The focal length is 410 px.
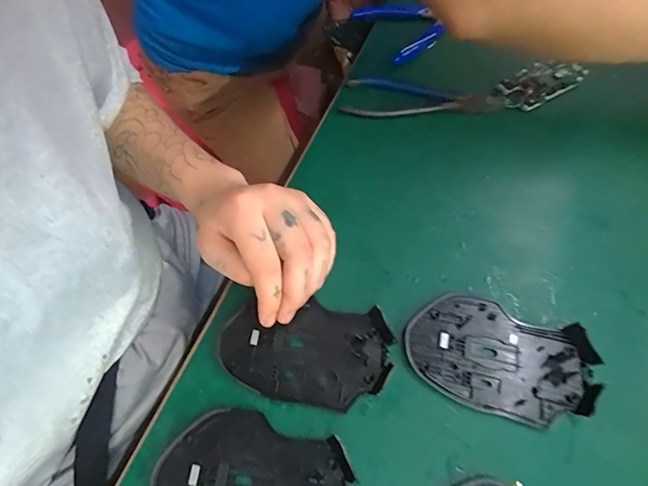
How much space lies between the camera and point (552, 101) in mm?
386

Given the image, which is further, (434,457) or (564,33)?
(564,33)

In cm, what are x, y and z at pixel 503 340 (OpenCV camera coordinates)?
(12.2, 6.6, 27.8)

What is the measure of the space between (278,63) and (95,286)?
58.0 centimetres

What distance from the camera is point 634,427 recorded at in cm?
25.3

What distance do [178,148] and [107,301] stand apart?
13.7cm

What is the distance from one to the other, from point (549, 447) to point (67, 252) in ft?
1.011

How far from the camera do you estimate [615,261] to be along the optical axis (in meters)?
0.312

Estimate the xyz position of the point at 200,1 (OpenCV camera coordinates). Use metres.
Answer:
(-0.174, -0.340, 0.565)

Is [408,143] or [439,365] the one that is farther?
[408,143]

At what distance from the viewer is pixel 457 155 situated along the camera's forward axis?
1.262 ft

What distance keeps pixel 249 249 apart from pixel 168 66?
540 mm

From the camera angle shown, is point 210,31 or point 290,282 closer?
point 290,282

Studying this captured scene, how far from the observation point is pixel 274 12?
1.877 feet

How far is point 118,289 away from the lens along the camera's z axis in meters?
0.292

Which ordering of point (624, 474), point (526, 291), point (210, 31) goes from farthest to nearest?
1. point (210, 31)
2. point (526, 291)
3. point (624, 474)

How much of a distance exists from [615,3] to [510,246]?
223mm

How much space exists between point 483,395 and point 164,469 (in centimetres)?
20.1

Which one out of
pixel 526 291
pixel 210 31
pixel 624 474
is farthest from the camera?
pixel 210 31

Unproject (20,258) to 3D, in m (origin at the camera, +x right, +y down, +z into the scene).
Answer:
(-0.162, 0.008, 0.213)

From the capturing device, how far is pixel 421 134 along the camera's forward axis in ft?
1.287

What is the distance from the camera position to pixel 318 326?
287 millimetres

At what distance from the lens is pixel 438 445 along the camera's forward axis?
0.247 m
